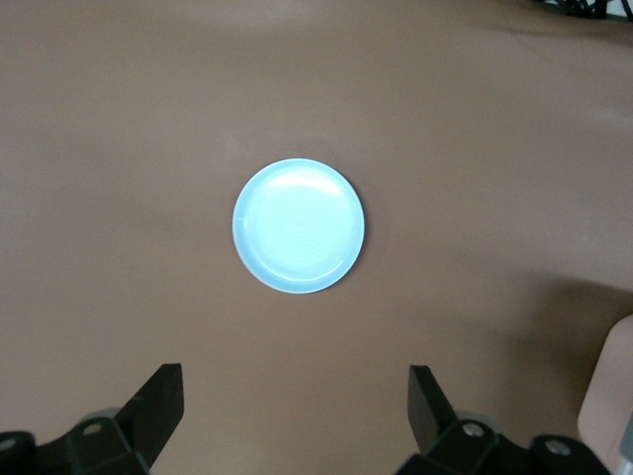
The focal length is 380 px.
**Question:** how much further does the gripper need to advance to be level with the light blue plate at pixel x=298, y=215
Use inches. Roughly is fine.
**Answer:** I'd say 15 inches.

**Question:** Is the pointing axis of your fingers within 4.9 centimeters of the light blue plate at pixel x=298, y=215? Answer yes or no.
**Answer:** No

